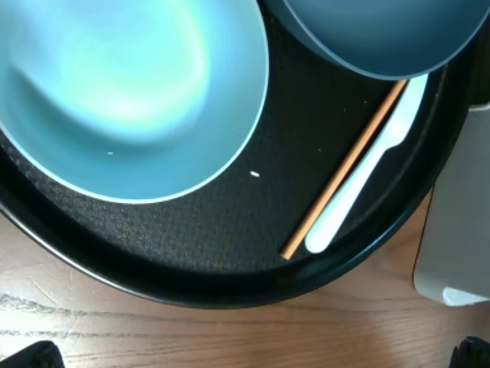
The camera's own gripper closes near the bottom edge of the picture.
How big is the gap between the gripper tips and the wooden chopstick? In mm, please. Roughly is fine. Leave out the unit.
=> 206
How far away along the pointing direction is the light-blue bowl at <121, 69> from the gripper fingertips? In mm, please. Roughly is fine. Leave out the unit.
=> 145
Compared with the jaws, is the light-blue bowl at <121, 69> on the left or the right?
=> left
